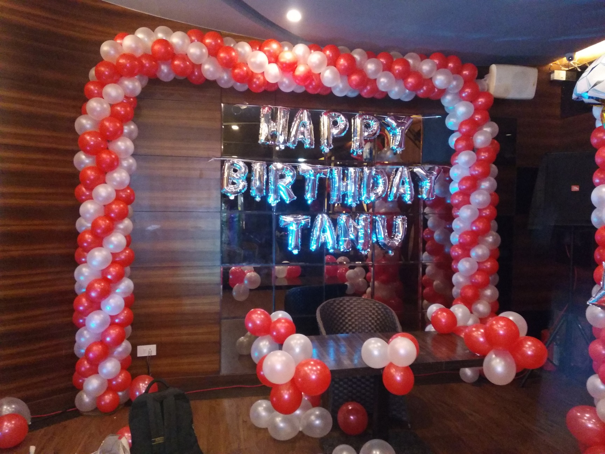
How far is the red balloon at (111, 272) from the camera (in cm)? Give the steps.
Endpoints: (101, 272), (124, 272)
Physical size ≈ 17.0 cm
Apparent size = 124 − 101 = 23 px
Focal length ≈ 450 px
Depth = focal length × physical size / apparent size = 450 × 17.0 / 23 = 332.6 cm
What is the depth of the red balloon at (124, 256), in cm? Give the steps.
Endpoints: (112, 256), (134, 256)
Physical size ≈ 16.9 cm
Apparent size = 134 − 112 = 22 px
Depth = focal length × physical size / apparent size = 450 × 16.9 / 22 = 345.7 cm
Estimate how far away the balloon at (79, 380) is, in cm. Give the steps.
Endpoints: (77, 372), (78, 389)
Physical size ≈ 12.7 cm
Apparent size = √((78 − 77)² + (389 − 372)²) = 17 px
Depth = focal length × physical size / apparent size = 450 × 12.7 / 17 = 336.2 cm
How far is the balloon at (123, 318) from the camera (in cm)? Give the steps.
Endpoints: (110, 316), (133, 316)
Physical size ≈ 17.7 cm
Apparent size = 133 − 110 = 23 px
Depth = focal length × physical size / apparent size = 450 × 17.7 / 23 = 346.3 cm
